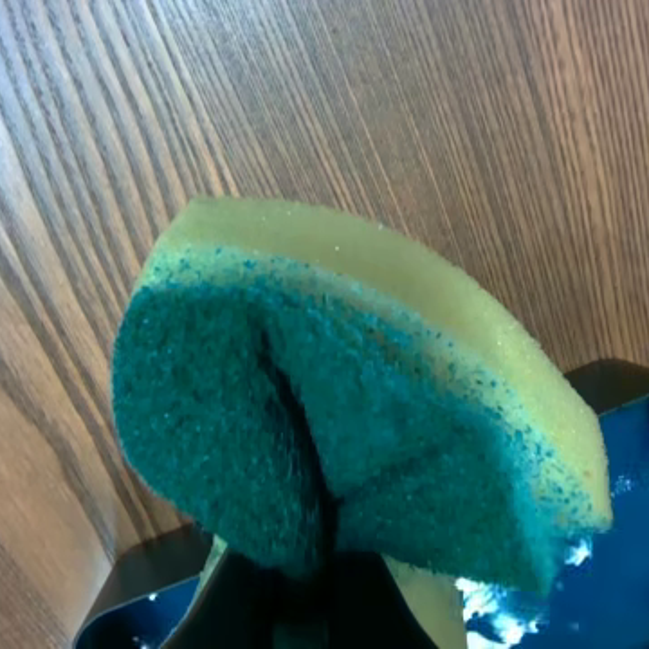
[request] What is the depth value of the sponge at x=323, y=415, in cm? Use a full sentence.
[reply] The distance from the camera to the sponge at x=323, y=415 is 7.3 centimeters.
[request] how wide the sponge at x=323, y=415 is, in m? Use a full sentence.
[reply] The sponge at x=323, y=415 is roughly 0.046 meters across.
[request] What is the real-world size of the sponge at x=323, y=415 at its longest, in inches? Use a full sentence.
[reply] From one end to the other, the sponge at x=323, y=415 is roughly 2.6 inches.
